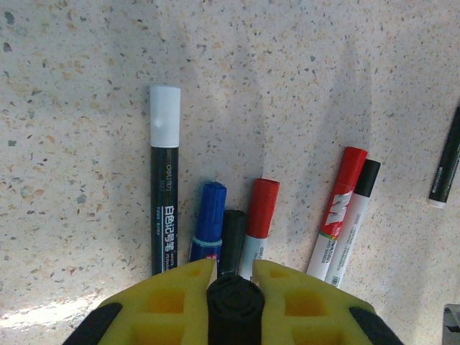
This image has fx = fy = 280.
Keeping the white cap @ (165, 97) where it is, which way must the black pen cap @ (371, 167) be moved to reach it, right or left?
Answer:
left
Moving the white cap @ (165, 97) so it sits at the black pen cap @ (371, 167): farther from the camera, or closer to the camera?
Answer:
farther
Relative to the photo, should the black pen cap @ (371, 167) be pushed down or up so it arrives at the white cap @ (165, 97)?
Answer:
up
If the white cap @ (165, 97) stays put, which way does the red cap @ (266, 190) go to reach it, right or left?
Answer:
left
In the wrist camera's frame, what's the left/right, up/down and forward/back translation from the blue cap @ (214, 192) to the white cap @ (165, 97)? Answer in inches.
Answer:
left by 1 / up by 2 / back by 1
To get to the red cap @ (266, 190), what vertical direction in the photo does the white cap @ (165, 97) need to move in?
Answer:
down
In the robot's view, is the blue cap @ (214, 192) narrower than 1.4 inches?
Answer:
yes
